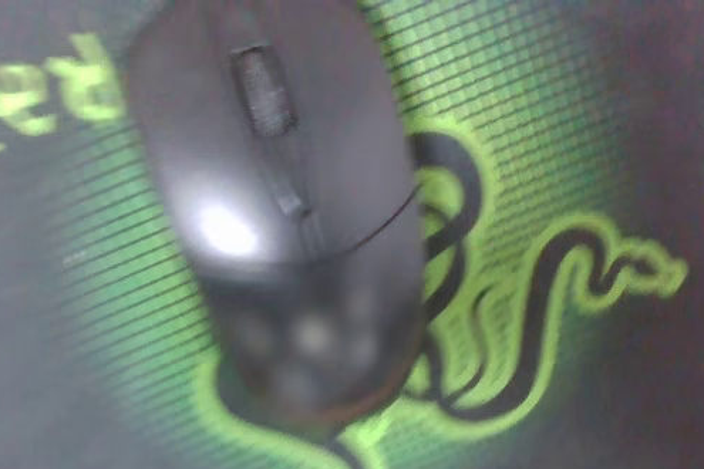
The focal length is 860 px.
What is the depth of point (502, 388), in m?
0.25
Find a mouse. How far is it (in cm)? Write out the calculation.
Location: (272, 198)
Opposite edges: (179, 241), (411, 163)
Span in pixels = √((411 − 179)² + (241 − 163)²) = 245 px
True span ≈ 5.4 cm
Depth = focal length × true span / span in pixels = 860 × 5.4 / 245 = 19.0 cm
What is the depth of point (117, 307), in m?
0.22
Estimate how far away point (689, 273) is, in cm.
24.8
